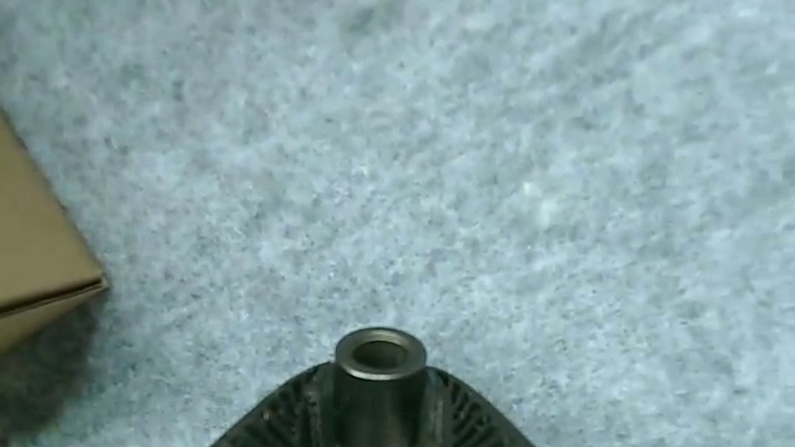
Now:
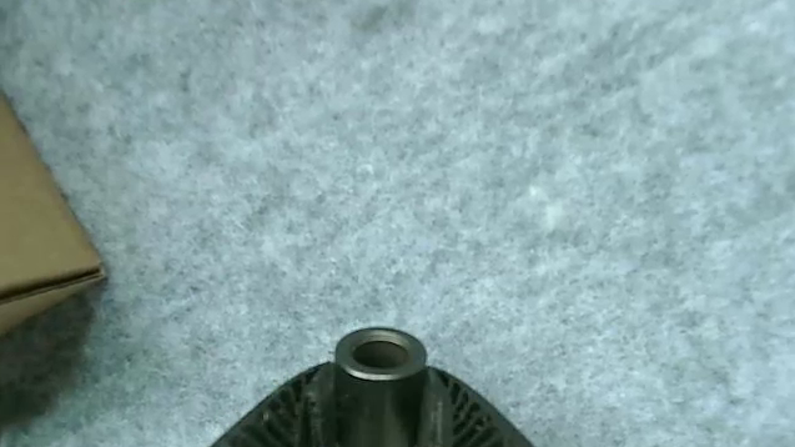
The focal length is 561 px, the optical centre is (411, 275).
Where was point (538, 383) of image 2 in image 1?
[540, 380]
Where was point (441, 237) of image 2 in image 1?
[437, 237]
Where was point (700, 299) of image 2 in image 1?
[700, 289]
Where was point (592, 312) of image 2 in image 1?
[591, 306]
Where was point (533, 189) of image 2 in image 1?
[528, 184]
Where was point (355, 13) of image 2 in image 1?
[343, 15]
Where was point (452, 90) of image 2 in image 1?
[443, 89]
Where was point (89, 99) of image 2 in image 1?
[85, 111]
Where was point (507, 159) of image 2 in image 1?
[501, 155]
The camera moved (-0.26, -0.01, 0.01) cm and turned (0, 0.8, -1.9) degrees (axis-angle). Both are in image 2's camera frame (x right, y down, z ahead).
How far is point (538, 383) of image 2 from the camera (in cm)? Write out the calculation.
Match in image 1: (540, 380)
Lens distortion: small
Without the rotation = (540, 380) rotated by (0, -0.8, 1.9) degrees = (528, 384)
Disparity in x = 528 - 538 = -10 px
Pixels from centre = 528 - 411 = 117 px
Depth = (focal length · move right - pixels from centre · move ahead) / disparity = (561 · (-0.26) - 117 · 0.01) / (-10) = (-145.86 - 1.17) / (-10) = -147.03 / (-10) = 14.7 cm
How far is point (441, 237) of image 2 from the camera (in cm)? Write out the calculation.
Match in image 1: (437, 237)
Lens distortion: small
Without the rotation = (437, 237) rotated by (0, -0.8, 1.9) degrees = (430, 238)
Disparity in x = 430 - 441 = -11 px
Pixels from centre = 430 - 411 = 19 px
Depth = (focal length · move right - pixels from centre · move ahead) / disparity = (561 · (-0.26) - 19 · 0.01) / (-11) = (-145.86 - 0.19) / (-11) = -146.05 / (-11) = 13.3 cm
